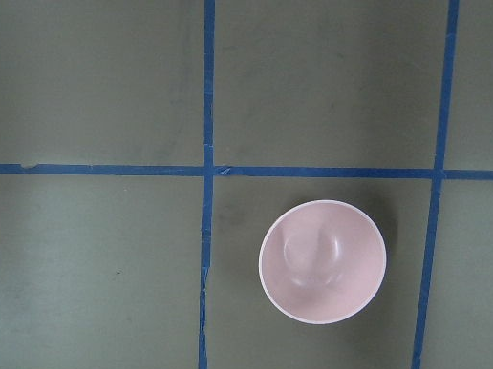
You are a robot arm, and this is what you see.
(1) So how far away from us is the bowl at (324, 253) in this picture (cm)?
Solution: Approximately 46.5 centimeters.
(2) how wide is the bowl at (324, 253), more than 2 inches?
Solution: Yes.
